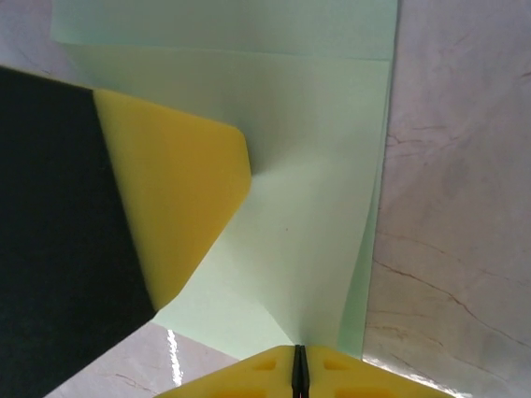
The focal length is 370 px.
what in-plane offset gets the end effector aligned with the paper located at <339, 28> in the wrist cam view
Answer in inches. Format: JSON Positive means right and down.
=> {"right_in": 0.3, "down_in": -3.0}
